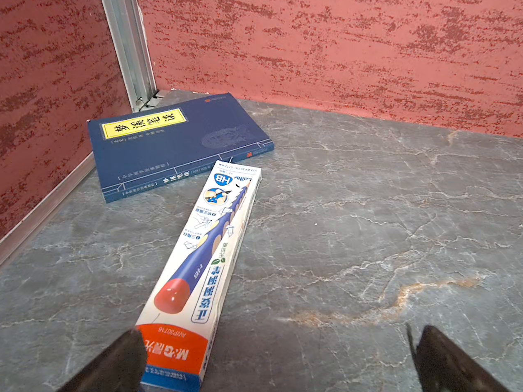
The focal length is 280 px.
Question: Fingertip proximity: the navy booklet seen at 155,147 or the small boxed package seen at 176,324? Tell me briefly.
Answer: Go with the small boxed package.

